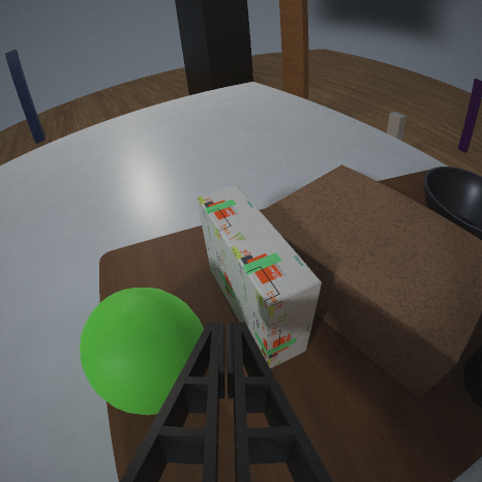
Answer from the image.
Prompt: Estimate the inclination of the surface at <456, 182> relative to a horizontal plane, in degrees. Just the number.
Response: 66

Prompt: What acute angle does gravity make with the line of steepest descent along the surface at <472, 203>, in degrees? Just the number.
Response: 34

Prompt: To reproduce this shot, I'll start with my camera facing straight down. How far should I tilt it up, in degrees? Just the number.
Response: 47

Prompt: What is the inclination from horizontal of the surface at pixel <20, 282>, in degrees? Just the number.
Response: 0

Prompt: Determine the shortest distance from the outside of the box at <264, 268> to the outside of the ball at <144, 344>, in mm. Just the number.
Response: 26

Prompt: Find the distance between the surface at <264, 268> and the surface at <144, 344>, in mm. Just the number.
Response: 62

